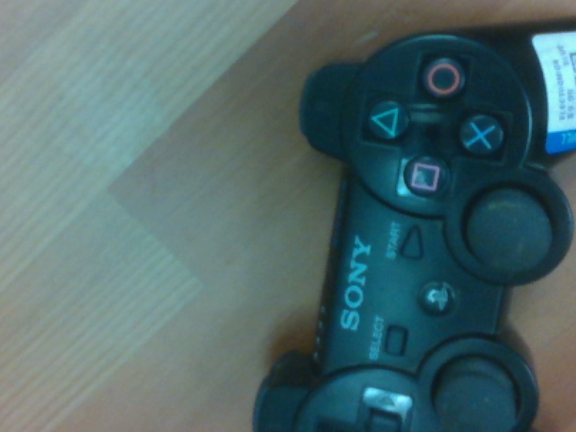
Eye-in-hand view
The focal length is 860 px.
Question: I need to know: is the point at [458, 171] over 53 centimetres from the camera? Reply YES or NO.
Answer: NO

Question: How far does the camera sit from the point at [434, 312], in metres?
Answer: 0.223 metres

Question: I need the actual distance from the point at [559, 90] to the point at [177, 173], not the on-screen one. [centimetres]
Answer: 10.8 centimetres

